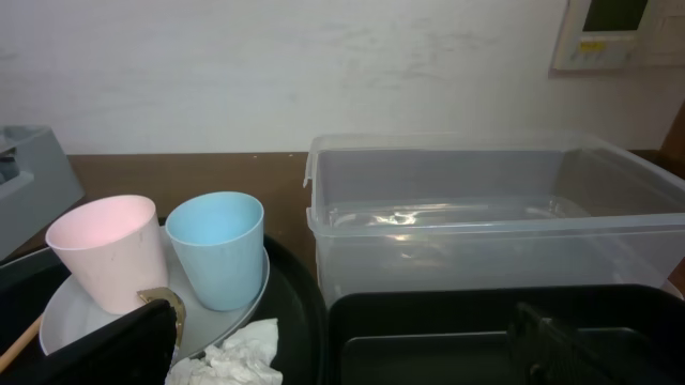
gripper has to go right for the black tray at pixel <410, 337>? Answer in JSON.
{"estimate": true}
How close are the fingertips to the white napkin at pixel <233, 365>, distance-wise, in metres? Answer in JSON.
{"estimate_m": 0.173}
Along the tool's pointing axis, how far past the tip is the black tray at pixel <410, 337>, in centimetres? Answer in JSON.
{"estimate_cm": 13.9}
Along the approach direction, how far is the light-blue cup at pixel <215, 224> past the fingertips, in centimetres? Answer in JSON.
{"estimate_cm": 20.5}
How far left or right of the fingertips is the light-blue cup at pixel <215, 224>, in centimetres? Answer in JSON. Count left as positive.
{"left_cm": 11.5}
